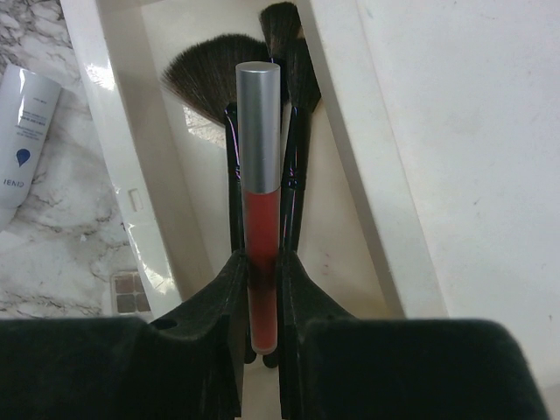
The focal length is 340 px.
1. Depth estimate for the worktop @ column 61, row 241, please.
~35.6 centimetres.
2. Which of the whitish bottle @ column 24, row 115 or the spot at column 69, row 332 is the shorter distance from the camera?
The spot at column 69, row 332.
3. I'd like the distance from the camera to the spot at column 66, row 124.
~35.2 centimetres.
